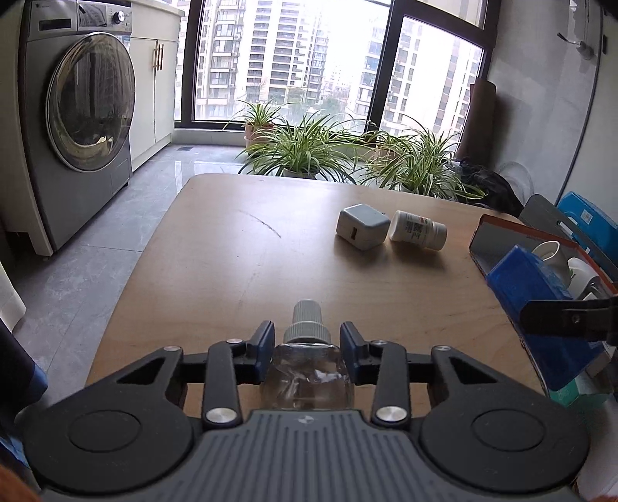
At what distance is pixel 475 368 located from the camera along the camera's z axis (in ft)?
0.25

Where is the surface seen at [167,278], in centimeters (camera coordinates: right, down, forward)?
(-11.1, 1.1, 20.9)

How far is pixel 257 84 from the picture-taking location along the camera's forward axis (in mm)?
1496

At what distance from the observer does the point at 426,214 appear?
1.205ft

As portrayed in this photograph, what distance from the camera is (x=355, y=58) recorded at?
1413 millimetres

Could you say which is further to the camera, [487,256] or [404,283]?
[487,256]

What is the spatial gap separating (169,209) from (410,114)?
5.976 ft

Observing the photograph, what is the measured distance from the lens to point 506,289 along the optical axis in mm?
144

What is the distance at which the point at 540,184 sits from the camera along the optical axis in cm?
107.6

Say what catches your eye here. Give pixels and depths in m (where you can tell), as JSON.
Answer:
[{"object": "wooden table", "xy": [232, 247], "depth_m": 0.252}, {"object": "clear bottle", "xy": [309, 377]}]

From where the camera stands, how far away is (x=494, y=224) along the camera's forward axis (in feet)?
0.94

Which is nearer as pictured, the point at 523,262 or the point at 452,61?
the point at 523,262

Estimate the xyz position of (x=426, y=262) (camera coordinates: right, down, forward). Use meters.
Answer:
(0.122, -0.002, 0.279)

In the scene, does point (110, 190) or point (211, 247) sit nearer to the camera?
point (211, 247)

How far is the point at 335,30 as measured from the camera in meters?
1.29

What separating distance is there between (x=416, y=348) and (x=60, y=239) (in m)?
0.99

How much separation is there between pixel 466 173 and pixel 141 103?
1.65 metres

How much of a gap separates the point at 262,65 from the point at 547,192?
1732 millimetres
